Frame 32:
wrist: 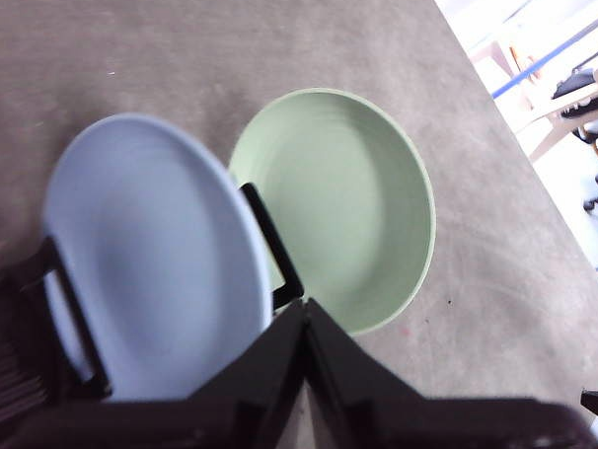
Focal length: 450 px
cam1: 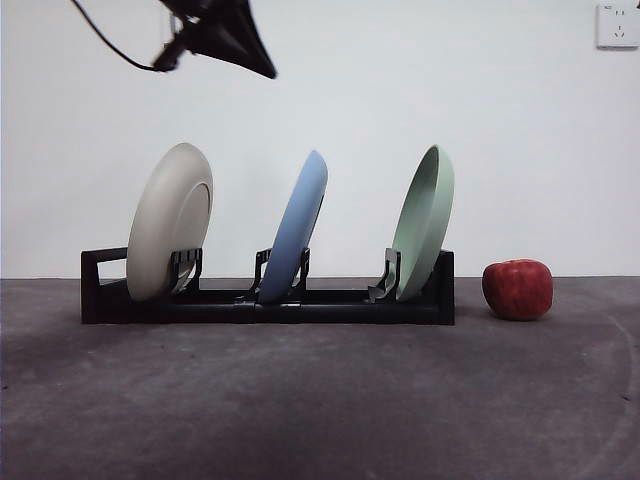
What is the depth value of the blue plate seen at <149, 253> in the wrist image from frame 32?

I'd estimate 11.9 inches.

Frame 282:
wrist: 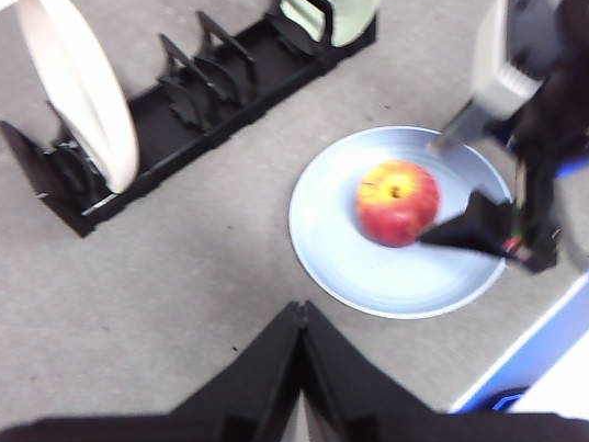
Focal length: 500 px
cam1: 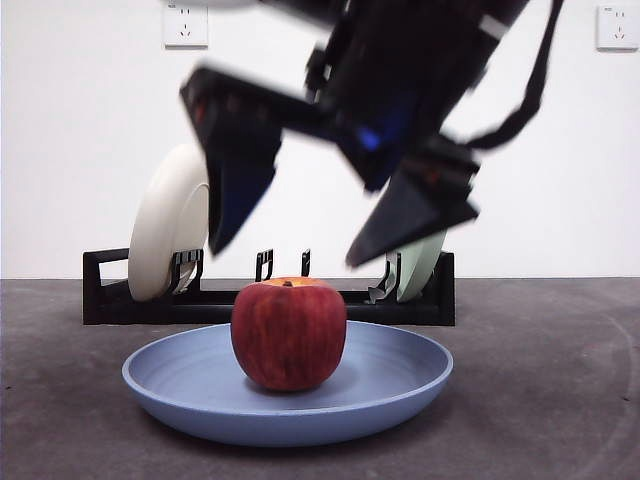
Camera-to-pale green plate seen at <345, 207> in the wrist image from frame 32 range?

14.7 inches, roughly.

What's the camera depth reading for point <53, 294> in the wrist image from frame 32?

Point <53, 294> in the wrist image from frame 32 sits about 13.1 inches away.

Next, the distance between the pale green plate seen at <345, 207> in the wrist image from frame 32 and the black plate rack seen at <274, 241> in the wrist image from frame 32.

Approximately 2.6 inches.

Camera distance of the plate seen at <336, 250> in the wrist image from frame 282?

The depth is 18.3 inches.

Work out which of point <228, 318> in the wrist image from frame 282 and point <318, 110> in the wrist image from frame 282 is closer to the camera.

It looks like point <228, 318> in the wrist image from frame 282 is nearer.

